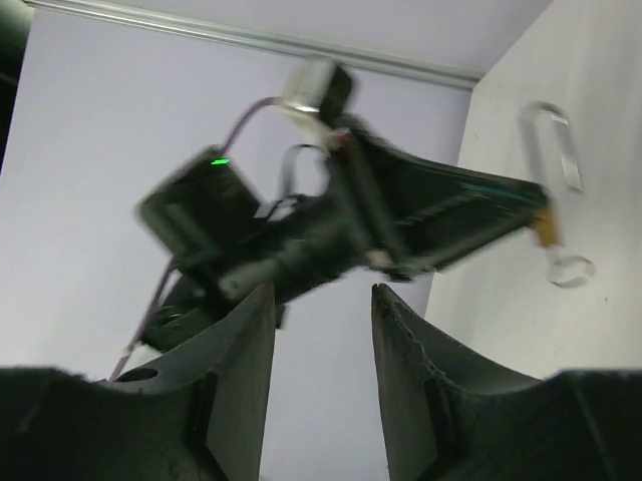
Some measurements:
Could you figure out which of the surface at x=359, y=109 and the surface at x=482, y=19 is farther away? surface at x=359, y=109
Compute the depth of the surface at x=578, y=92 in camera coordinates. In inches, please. 15.6
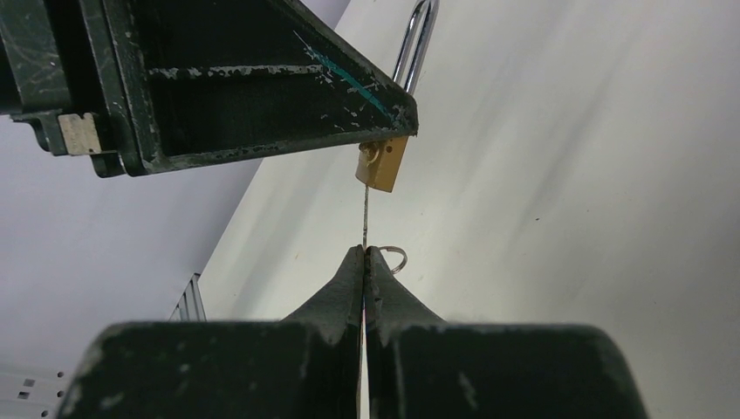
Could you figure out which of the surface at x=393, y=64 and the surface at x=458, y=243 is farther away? surface at x=393, y=64
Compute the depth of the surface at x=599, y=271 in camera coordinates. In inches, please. 8.4
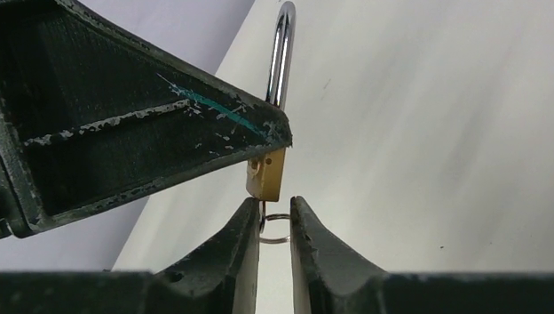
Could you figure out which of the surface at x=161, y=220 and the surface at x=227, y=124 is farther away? surface at x=161, y=220
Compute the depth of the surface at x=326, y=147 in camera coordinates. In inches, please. 15.5
